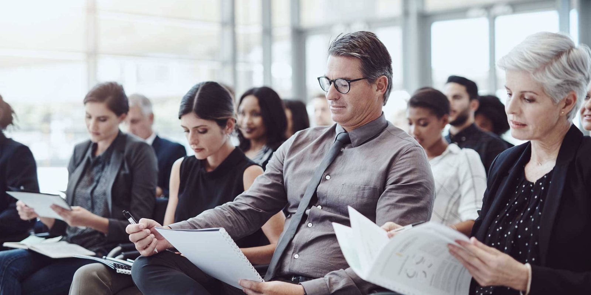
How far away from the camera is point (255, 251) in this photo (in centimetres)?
221

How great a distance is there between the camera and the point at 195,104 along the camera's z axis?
100.0 inches

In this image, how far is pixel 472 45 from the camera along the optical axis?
7.96m

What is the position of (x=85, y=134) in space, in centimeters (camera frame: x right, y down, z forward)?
(-273, -17, 721)

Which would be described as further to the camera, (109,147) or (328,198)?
(109,147)

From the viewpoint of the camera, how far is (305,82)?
31.9ft

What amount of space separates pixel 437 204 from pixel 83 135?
5578 millimetres

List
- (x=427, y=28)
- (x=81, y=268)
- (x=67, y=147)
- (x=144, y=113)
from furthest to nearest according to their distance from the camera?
1. (x=427, y=28)
2. (x=67, y=147)
3. (x=144, y=113)
4. (x=81, y=268)

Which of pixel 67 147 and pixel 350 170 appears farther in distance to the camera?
pixel 67 147

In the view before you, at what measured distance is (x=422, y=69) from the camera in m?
8.41

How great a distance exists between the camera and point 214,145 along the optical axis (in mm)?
2549

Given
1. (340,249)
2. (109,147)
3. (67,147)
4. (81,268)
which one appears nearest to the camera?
(340,249)

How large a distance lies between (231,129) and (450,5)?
20.5 ft

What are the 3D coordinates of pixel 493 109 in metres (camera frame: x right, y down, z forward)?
(1.59, -0.31, 4.46)

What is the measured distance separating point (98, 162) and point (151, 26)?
5.18 m

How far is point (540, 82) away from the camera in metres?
1.43

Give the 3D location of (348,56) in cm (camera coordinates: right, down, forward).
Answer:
(18, -32, 193)

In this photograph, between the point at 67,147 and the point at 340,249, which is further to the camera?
the point at 67,147

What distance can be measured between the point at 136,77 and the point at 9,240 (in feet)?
16.4

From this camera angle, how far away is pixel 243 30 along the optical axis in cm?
885

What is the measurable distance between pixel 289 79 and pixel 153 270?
311 inches

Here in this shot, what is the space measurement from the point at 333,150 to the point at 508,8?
6.52 meters

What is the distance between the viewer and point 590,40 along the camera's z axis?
688 cm
